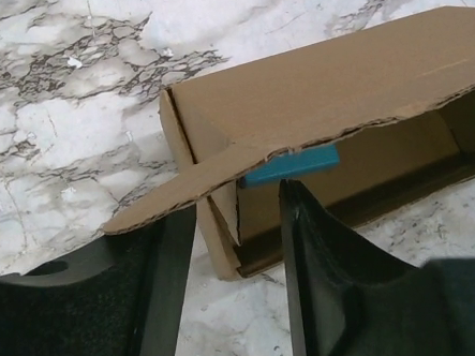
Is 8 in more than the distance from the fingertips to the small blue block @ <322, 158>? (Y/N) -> Y.
